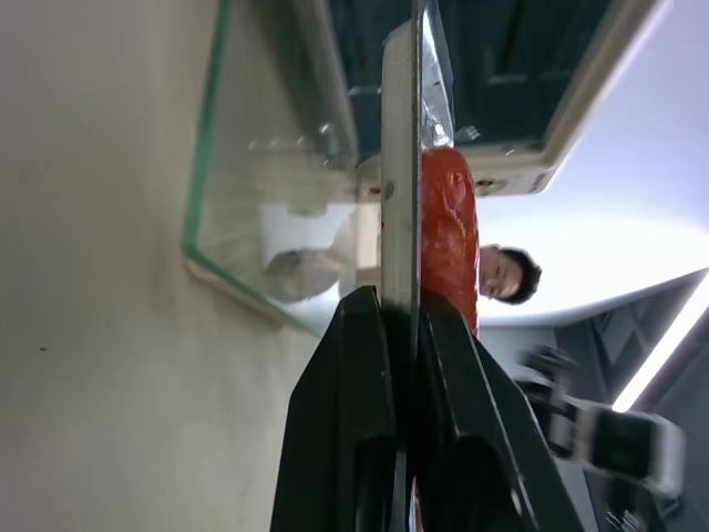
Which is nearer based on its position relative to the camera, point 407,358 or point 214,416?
point 407,358

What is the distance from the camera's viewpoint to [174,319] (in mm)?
141

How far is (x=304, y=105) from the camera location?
248mm

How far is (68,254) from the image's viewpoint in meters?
0.10

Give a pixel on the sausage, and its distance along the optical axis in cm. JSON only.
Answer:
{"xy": [450, 233], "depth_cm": 10.2}

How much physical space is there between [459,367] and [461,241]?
4.5 cm

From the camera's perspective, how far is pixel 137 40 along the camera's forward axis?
0.12 metres

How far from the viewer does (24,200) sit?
93 millimetres

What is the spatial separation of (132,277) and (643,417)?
0.32 meters

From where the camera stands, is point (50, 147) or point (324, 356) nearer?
point (324, 356)

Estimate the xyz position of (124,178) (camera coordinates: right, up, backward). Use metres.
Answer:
(-0.063, 0.024, -0.119)

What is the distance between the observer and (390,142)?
77mm

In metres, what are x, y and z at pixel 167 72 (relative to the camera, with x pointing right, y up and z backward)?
(-0.058, 0.060, -0.133)

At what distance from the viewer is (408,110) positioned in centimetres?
7.5

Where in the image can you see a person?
[505,277]

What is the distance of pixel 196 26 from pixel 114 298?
0.10m

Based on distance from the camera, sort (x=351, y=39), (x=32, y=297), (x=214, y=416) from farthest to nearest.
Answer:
(x=351, y=39), (x=214, y=416), (x=32, y=297)

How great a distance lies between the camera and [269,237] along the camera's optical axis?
0.698ft
